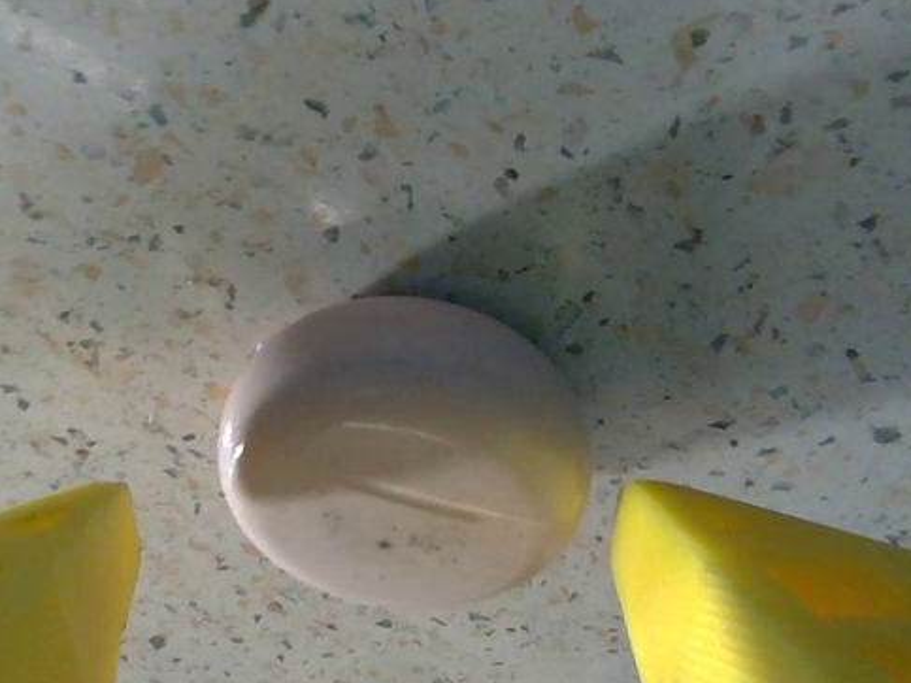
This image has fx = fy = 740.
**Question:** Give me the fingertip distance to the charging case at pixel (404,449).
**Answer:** 1.3cm

